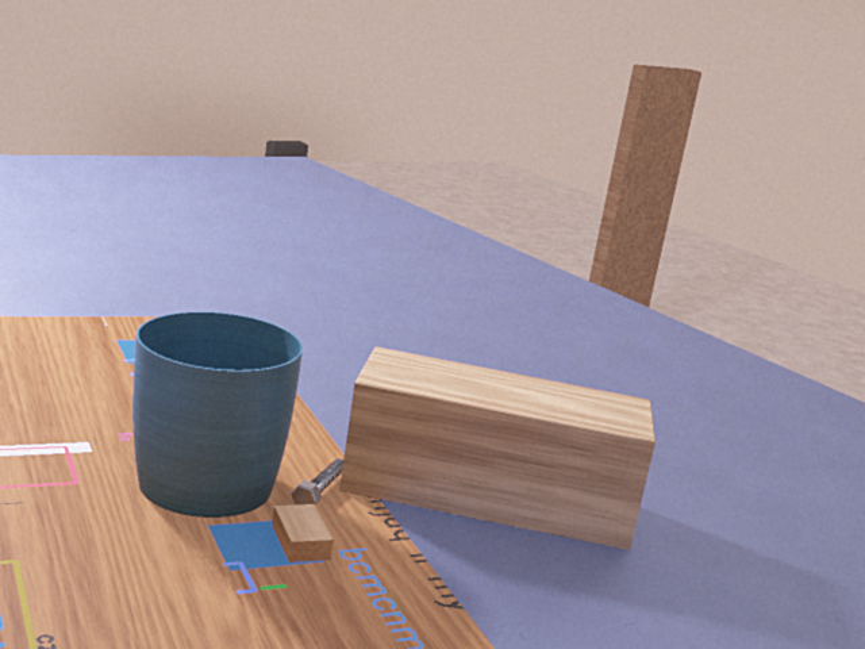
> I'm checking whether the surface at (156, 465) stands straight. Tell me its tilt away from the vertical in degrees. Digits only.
8
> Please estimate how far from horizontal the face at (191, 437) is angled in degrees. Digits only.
86
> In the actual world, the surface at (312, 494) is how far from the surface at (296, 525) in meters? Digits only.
0.043
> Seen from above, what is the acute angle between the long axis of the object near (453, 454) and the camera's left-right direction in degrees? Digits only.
8
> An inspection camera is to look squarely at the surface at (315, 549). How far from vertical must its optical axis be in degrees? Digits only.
90
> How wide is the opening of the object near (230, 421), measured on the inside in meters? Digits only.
0.096
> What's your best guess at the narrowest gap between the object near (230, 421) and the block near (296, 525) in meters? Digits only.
0.017
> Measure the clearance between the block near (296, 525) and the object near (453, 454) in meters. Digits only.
0.048
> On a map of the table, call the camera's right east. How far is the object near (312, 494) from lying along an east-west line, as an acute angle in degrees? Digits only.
71
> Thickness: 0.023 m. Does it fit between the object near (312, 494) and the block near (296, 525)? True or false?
False.
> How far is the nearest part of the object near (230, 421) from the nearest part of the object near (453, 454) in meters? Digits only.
0.035
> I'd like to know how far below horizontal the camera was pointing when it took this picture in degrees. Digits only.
18
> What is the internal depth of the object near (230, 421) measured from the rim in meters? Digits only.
0.091
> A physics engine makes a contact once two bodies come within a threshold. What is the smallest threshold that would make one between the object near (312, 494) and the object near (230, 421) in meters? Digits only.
0.012
